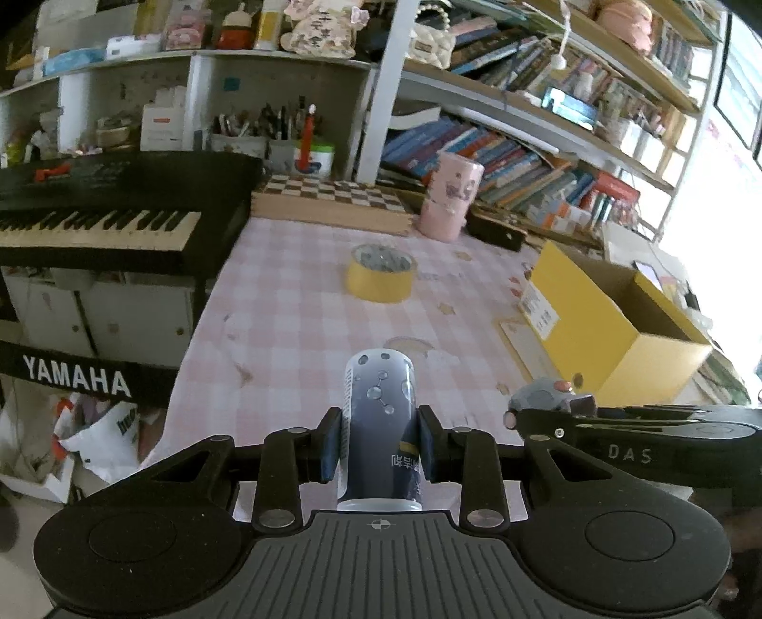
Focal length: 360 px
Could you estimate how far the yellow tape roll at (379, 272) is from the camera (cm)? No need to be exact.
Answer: Relative to the camera, the yellow tape roll at (379, 272) sits at a depth of 43 centimeters.
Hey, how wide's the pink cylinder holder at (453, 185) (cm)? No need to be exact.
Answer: In reality, the pink cylinder holder at (453, 185) is 8 centimeters wide.
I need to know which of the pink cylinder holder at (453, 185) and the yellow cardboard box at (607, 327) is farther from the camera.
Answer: Comparing how far the pink cylinder holder at (453, 185) and the yellow cardboard box at (607, 327) are from the camera, the farther is the pink cylinder holder.
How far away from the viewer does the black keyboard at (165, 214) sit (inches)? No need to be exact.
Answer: The distance from the camera to the black keyboard at (165, 214) is 19 inches.
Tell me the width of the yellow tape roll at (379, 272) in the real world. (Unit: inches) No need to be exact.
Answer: The yellow tape roll at (379, 272) measures 3 inches across.
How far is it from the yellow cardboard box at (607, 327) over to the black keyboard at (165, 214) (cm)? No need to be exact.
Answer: The distance from the yellow cardboard box at (607, 327) to the black keyboard at (165, 214) is 65 centimeters.
